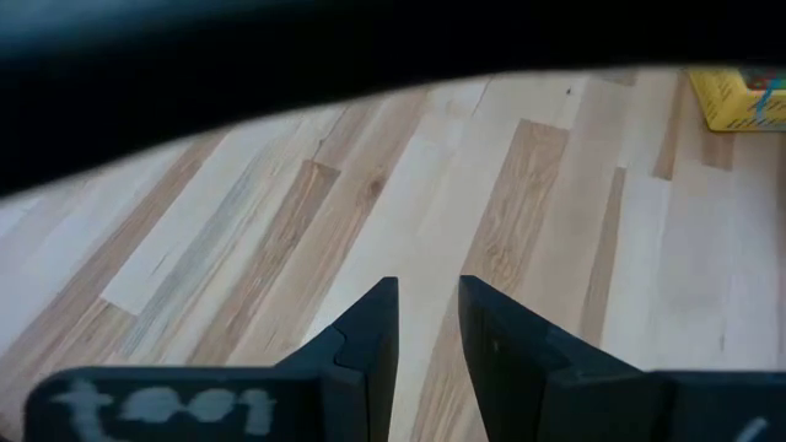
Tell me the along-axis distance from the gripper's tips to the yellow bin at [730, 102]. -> Close to 23.8cm.
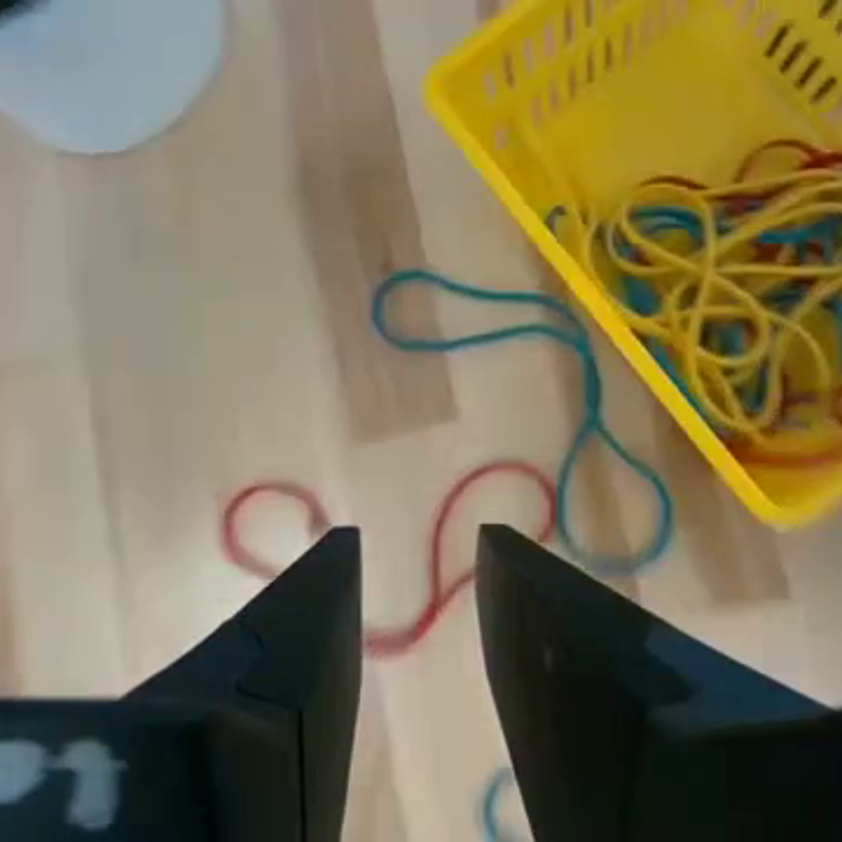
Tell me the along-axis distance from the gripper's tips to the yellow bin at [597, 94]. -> Close to 17.5cm.
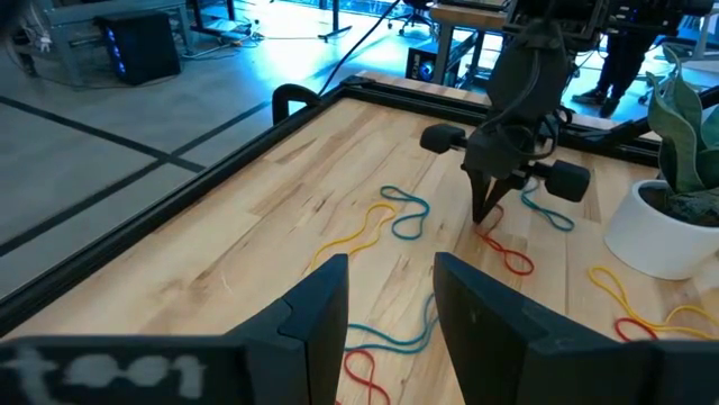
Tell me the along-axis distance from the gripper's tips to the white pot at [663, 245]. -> Close to 25.3cm.
